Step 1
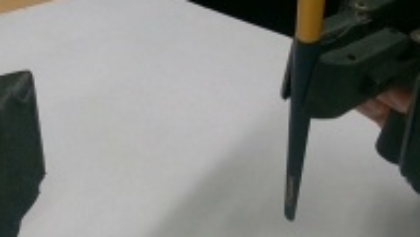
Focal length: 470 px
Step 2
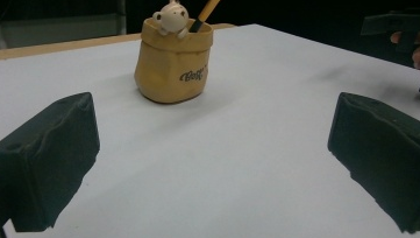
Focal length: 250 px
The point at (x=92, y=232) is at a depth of 14.5 cm.
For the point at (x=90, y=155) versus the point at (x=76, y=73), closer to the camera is the point at (x=90, y=155).
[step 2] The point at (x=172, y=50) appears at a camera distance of 24.5 cm.
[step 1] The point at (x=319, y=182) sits 35.0 cm from the camera.
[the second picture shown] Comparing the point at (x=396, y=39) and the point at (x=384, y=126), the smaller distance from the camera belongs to the point at (x=384, y=126).
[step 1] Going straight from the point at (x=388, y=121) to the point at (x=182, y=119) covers 17.7 cm.
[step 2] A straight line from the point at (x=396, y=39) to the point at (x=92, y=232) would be 45.3 cm long.
